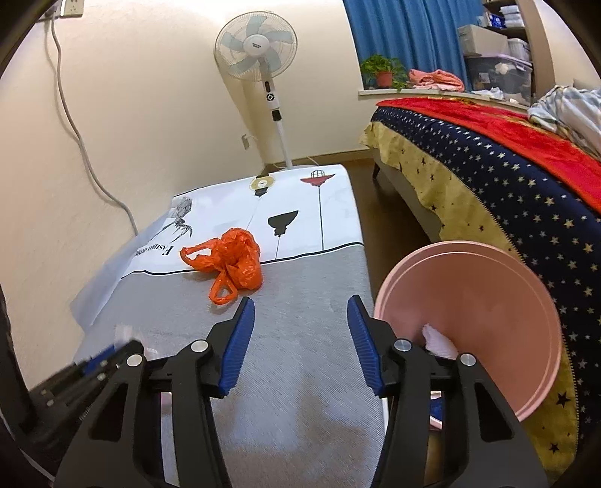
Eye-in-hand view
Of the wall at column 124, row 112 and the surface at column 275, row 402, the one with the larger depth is the wall at column 124, row 112.
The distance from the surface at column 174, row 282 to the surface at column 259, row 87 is 56.2 in.
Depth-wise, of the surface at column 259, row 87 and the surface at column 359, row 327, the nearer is the surface at column 359, row 327.
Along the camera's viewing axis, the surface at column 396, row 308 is 10.6 in out.
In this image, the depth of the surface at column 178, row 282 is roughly 12.8 in.
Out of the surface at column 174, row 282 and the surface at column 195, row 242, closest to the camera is the surface at column 174, row 282.
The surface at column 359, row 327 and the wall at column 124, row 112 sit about 26.0 in from each other.
